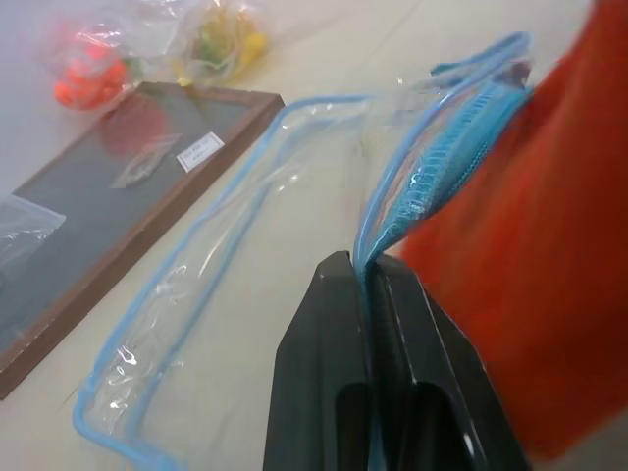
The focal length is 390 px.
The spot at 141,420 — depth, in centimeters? ~19.5 cm
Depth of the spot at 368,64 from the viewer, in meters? ~0.328 m
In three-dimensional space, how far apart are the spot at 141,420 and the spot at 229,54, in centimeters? ~34.5 cm
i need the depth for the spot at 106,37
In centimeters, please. ~43.4 cm
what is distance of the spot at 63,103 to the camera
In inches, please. ~18.3 in
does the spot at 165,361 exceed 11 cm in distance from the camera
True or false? true
